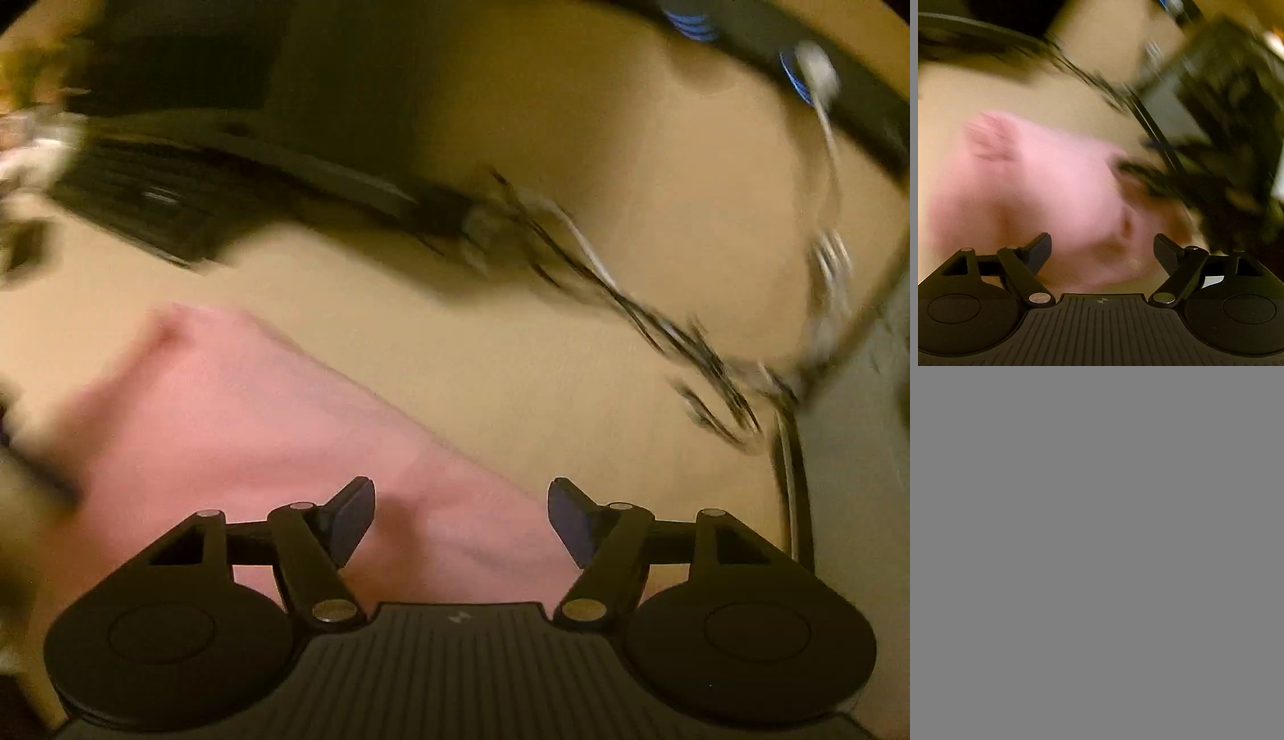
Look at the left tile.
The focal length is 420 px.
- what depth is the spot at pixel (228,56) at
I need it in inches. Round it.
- 10 in
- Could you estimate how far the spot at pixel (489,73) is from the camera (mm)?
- 364 mm
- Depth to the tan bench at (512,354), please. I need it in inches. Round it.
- 14 in
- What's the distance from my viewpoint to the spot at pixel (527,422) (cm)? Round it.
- 31 cm
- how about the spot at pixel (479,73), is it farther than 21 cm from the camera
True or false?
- True
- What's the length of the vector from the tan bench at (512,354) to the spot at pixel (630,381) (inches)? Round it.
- 5 in
